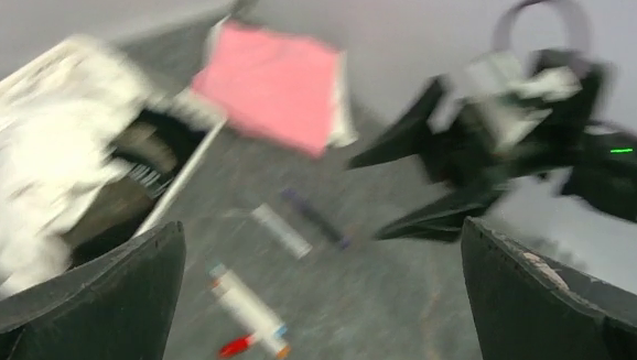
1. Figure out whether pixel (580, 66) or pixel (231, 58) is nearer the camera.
pixel (580, 66)
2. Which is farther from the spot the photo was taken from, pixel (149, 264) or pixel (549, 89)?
pixel (549, 89)
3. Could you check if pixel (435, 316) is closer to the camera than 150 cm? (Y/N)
Y.
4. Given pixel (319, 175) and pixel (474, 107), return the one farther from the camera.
pixel (319, 175)
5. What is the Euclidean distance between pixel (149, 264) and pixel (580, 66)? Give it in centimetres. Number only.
40.9
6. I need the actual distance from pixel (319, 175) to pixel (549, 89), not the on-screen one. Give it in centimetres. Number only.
38.3
